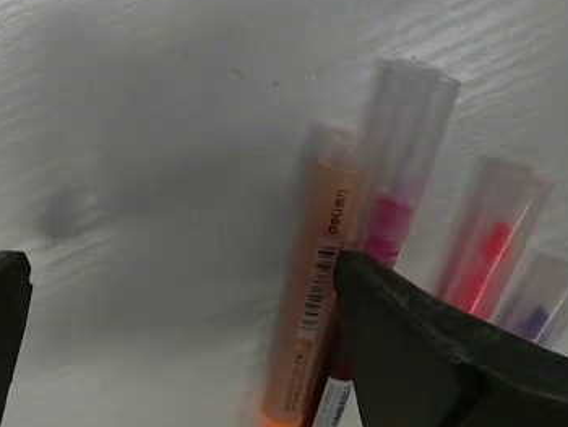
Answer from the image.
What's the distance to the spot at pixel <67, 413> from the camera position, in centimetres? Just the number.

17.8

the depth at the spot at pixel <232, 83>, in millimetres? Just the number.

142

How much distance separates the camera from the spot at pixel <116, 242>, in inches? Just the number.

6.1

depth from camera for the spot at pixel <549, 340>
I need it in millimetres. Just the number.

179

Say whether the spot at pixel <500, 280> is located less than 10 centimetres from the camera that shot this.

no

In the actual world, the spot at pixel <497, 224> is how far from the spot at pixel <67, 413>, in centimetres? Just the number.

12.8

